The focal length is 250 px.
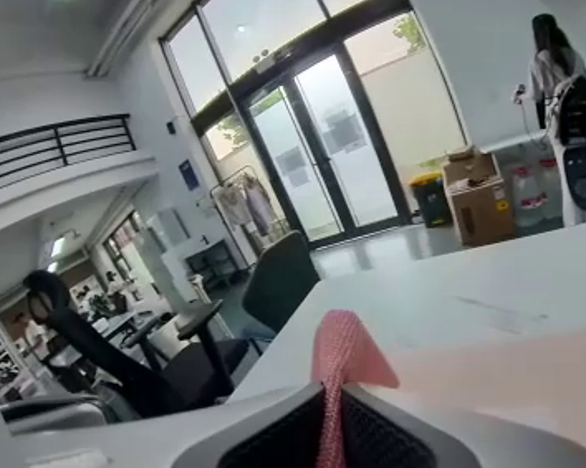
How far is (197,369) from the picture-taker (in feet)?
3.315

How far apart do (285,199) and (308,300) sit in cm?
299.2

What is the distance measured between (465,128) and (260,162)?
2.468 meters

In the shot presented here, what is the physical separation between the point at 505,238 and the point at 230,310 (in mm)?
2903

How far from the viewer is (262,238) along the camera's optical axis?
389.1cm

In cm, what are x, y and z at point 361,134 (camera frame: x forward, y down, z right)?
(274.1, -115.1, 75.3)

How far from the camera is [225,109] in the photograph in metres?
3.356

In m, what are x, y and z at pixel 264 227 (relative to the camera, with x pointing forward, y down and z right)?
(3.121, -0.083, -0.355)

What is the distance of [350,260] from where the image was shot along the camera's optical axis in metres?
2.617

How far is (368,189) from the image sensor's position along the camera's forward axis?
2.923 metres

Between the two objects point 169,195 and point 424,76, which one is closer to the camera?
point 424,76

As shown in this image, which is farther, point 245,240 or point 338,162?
point 245,240

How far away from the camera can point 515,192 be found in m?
1.508

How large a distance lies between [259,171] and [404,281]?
329.8 cm

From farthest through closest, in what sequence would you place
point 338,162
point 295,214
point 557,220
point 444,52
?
point 295,214 > point 338,162 > point 444,52 > point 557,220

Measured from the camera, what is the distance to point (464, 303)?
0.271 meters

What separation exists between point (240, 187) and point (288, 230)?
87.2cm

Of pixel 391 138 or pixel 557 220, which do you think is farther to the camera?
pixel 391 138

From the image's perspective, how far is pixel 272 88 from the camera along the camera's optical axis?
9.860ft

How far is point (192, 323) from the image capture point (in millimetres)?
933

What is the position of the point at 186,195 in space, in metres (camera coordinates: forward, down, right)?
(4.011, -0.621, -1.711)

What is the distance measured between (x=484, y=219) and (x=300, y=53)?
103.97 inches

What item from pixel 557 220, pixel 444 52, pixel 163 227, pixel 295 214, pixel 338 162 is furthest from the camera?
pixel 163 227
